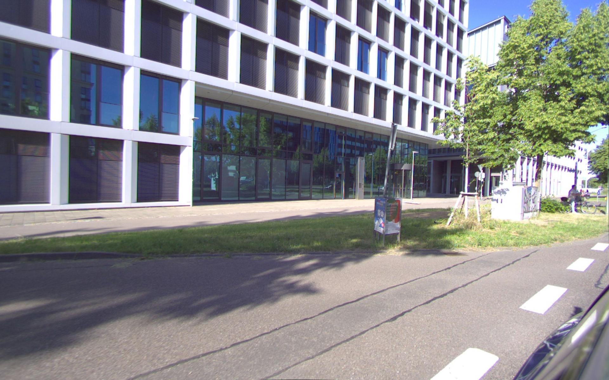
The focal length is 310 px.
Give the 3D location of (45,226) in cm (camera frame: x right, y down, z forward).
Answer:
(-836, 126, 1032)

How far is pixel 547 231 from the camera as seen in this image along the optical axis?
961cm

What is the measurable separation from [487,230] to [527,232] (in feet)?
4.07

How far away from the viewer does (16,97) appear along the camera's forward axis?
41.4 ft

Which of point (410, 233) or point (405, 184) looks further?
point (405, 184)

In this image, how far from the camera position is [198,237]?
843 cm

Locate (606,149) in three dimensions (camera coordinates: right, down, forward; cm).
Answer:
(5199, -605, 5350)

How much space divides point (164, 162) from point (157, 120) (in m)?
2.12

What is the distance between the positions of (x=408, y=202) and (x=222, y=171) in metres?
15.6

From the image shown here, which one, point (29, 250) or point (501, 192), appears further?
point (501, 192)

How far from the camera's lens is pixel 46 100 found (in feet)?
43.3

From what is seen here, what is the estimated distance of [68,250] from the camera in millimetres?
6391

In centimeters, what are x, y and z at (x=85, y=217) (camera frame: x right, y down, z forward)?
(-841, 117, 1234)

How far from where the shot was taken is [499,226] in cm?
1061

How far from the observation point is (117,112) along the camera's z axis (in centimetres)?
1495

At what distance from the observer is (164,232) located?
939 cm

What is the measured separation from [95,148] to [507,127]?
22.6m

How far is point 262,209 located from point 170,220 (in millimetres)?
5736

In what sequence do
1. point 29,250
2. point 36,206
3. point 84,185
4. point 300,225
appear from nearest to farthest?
point 29,250 < point 300,225 < point 36,206 < point 84,185

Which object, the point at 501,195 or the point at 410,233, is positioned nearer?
the point at 410,233

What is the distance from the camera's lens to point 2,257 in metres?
5.92

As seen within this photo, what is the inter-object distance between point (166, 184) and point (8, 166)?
608 cm

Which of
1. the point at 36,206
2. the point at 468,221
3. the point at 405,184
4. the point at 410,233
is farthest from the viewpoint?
the point at 405,184
